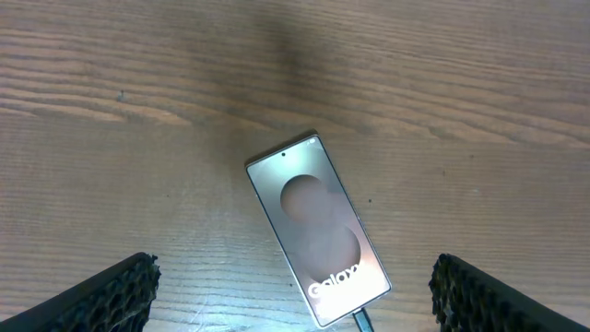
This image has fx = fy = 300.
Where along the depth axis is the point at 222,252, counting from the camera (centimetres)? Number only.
26.9
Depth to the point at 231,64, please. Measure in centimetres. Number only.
29.3
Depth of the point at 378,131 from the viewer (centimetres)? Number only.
30.4
